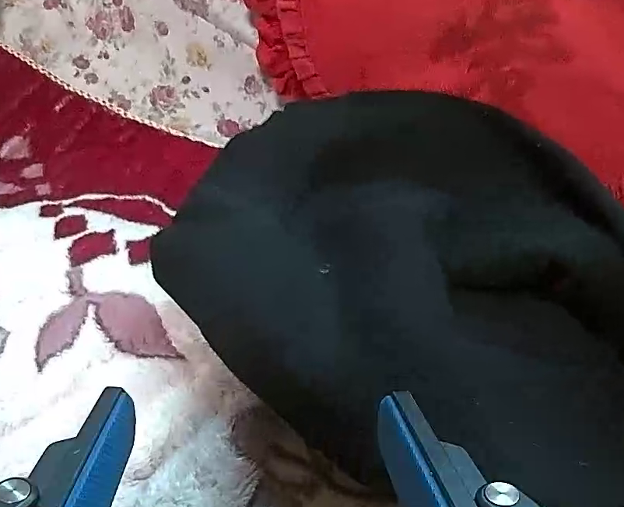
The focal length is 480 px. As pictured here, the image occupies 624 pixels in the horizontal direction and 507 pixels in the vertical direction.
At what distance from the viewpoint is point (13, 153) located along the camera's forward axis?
0.317 meters

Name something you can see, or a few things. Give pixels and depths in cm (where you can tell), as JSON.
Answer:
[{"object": "heart-shaped cushion", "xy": [479, 3], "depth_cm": 29.9}, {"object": "black pants", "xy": [456, 306]}]

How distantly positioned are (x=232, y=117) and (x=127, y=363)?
1.039ft

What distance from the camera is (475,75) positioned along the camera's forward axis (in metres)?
0.325

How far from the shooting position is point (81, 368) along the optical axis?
7.94 inches

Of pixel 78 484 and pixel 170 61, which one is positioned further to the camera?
pixel 170 61

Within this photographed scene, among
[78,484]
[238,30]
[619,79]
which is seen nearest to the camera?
[78,484]

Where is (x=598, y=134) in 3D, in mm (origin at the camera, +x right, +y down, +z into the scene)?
(235, -98, 332)

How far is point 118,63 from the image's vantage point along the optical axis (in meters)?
0.450

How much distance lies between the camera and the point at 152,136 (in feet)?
1.187

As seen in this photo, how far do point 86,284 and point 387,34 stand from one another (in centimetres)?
26.7

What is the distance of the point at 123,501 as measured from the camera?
16.1 cm

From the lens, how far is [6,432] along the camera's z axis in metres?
0.169

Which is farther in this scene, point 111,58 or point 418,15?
point 111,58

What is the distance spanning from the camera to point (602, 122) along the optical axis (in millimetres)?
325

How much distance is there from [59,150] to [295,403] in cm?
28.7

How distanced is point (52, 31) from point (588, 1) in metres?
0.497

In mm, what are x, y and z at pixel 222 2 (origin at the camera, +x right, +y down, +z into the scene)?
(-83, -253, 428)
